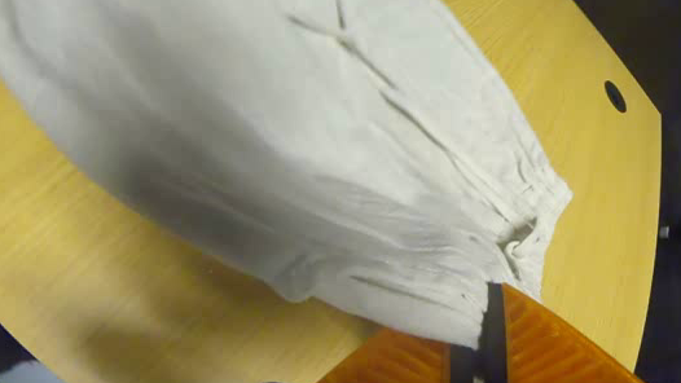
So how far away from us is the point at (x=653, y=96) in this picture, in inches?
20.2 in
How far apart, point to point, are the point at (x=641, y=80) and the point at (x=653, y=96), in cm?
3.9 cm
